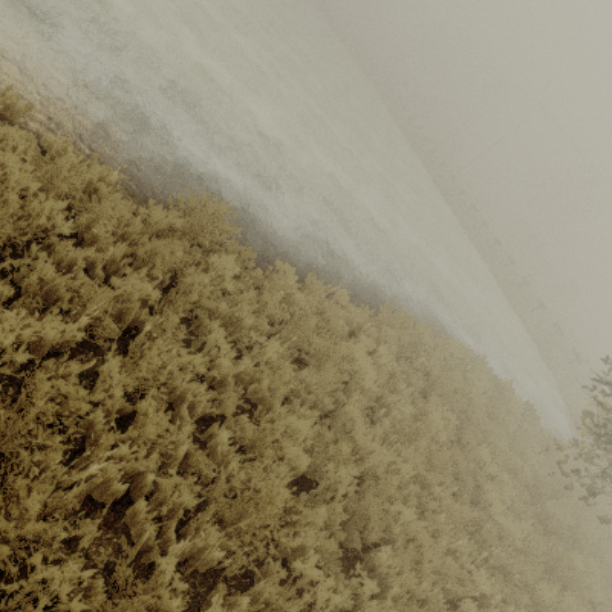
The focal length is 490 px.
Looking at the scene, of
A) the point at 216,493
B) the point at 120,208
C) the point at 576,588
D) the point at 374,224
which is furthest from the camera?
the point at 374,224

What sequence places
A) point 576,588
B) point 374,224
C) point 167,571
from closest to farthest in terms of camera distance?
point 167,571, point 576,588, point 374,224

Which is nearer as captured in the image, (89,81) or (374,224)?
(89,81)

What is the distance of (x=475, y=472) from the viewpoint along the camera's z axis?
31.0 ft

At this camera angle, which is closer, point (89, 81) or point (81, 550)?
point (81, 550)

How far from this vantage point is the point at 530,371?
21072 mm

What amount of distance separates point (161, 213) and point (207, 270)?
1.06 m

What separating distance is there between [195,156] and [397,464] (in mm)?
6361

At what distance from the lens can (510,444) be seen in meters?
11.2

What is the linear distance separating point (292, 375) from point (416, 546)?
108 inches

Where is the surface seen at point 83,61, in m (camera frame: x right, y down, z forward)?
(-3.69, -4.10, 8.14)

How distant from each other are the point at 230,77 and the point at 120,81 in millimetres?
6351

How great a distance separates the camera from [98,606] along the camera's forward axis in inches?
147

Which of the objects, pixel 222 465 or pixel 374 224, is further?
pixel 374 224

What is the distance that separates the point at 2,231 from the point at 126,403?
188 cm

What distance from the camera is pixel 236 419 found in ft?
19.0

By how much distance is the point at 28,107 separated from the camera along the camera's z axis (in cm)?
608

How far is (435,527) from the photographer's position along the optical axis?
24.0ft

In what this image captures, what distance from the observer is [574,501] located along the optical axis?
12.1 meters
